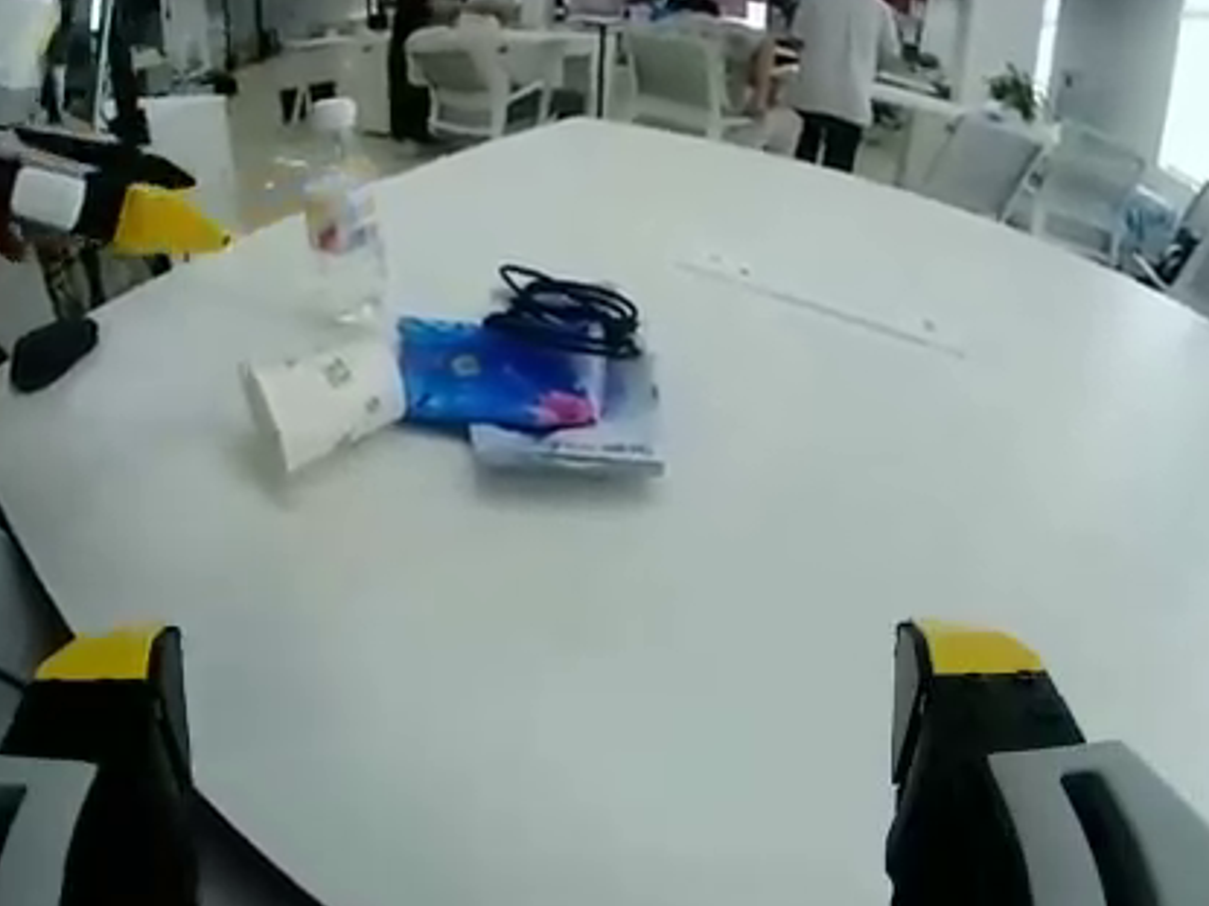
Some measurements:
Q1. State which way the bottle must move sideways for it to be horizontally centred in the photo.
A1. Right

Q2. Is the 2 cm opening of the gripper too small for the white paper cup?
A2. Yep

Q3. Please state how far the blue packet located at 473,374 has to travel left/right, up/down and forward/back, in directions relative to the camera, to get to the white paper cup located at 316,403.
A3. 7.9 cm to the left / 1.5 cm down / 7.4 cm back

